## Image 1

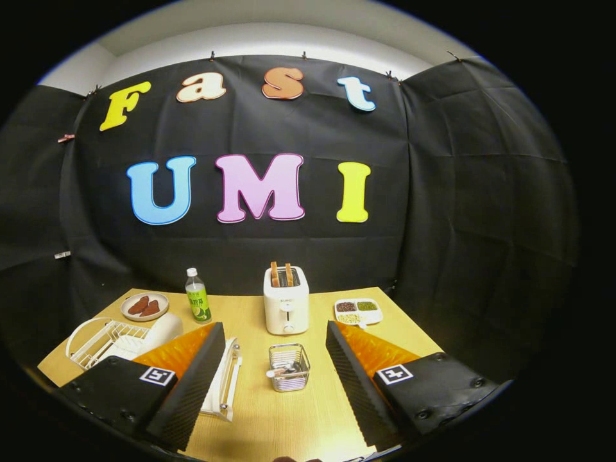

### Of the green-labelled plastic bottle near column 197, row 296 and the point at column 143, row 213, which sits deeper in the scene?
The point at column 143, row 213 is the farther one.

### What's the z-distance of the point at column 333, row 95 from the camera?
Its depth is about 78.8 centimeters.

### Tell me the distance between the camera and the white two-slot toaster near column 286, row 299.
I'd estimate 50.0 centimeters.

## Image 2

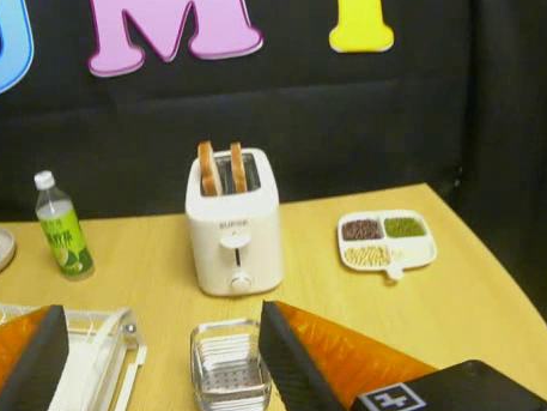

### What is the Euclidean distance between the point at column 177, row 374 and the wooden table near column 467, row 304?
Looks like 39.6 centimeters.

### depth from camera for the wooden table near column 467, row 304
Approximately 49.3 centimeters.

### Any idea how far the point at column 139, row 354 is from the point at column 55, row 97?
The distance is about 58.0 centimeters.

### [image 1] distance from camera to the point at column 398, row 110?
I'd estimate 89.1 centimeters.

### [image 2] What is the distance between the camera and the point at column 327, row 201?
I'd say 81.6 centimeters.

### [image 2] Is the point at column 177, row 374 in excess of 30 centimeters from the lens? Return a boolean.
true

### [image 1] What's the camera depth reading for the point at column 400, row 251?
Looks like 103.3 centimeters.

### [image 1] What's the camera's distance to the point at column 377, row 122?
It's 87.0 centimeters away.

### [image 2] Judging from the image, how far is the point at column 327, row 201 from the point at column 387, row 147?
approx 23.1 centimeters

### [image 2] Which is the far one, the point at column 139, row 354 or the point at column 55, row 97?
The point at column 55, row 97 lies farther out.

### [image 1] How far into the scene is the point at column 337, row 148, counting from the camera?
Its depth is about 84.0 centimeters.

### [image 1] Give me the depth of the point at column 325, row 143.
I'd say 82.2 centimeters.

